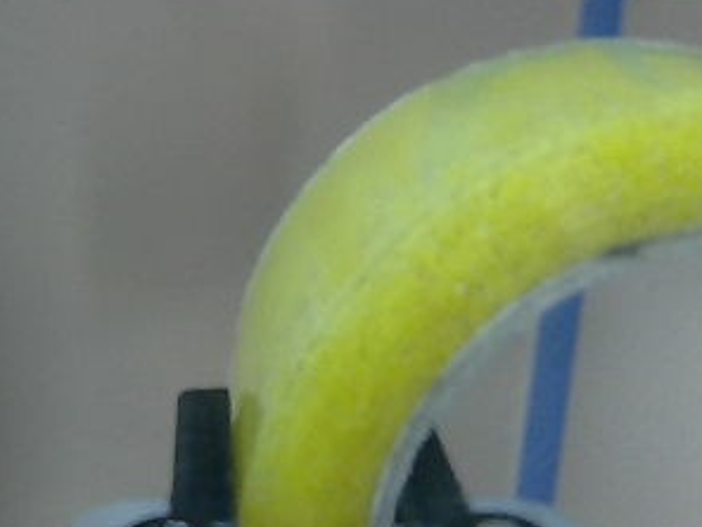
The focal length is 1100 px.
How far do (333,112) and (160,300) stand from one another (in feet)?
0.188

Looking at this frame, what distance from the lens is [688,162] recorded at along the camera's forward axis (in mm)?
123

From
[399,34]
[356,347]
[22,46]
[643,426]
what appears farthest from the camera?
[643,426]

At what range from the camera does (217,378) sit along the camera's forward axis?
249 mm

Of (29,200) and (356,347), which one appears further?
(29,200)

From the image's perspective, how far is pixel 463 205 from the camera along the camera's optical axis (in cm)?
12.2

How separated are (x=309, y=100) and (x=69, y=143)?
0.054 meters

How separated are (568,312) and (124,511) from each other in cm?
16.9

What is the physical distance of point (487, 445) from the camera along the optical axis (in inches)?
10.66

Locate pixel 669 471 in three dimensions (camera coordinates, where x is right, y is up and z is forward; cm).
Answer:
(7.7, -5.1, 28.6)

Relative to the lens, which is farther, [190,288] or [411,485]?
[190,288]

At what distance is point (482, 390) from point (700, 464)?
0.202ft

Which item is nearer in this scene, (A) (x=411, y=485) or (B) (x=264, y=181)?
(A) (x=411, y=485)

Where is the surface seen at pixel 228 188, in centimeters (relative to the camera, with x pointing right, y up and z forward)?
(-2.7, 1.7, 24.3)

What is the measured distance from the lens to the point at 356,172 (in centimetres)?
14.5

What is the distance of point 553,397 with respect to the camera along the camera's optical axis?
0.274 m

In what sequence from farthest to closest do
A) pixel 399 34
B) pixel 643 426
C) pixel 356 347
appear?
pixel 643 426, pixel 399 34, pixel 356 347

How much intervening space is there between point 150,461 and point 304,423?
133 millimetres

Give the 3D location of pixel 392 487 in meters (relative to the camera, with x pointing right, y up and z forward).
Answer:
(0.004, -0.025, 0.128)

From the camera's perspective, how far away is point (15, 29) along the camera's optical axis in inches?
8.83

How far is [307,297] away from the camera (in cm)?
13.2

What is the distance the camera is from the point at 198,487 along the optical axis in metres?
0.126

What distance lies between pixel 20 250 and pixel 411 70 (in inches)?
3.80
